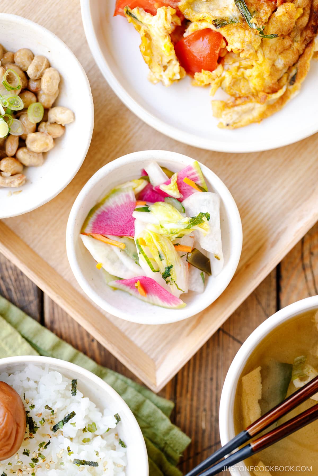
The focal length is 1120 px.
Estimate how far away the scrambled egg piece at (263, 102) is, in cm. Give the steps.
Opposite edges: (212, 114), (314, 53)
True size ≈ 6.8 cm
Size in the image = sqrt((314 - 212)^2 + (114 - 53)^2) = 119 px
Distance from the camera = focal length * true size / size in the image = 1120 * 6.8 / 119 = 64.0 cm
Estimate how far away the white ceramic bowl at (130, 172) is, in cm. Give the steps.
Opposite edges: (66, 237), (243, 237)
True size ≈ 9.9 cm
Size in the image = 243 - 66 = 177 px
Distance from the camera = focal length * true size / size in the image = 1120 * 9.9 / 177 = 62.6 cm
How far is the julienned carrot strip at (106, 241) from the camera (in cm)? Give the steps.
Opposite edges: (82, 234), (125, 248)
True size ≈ 2.5 cm
Size in the image = sqrt((125 - 82)^2 + (248 - 234)^2) = 45 px
Distance from the camera = focal length * true size / size in the image = 1120 * 2.5 / 45 = 62.2 cm
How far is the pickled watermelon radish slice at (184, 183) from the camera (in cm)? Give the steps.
Opposite edges: (155, 190), (197, 162)
True size ≈ 2.8 cm
Size in the image = sqrt((197 - 155)^2 + (190 - 162)^2) = 50 px
Distance from the camera = focal length * true size / size in the image = 1120 * 2.8 / 50 = 62.7 cm
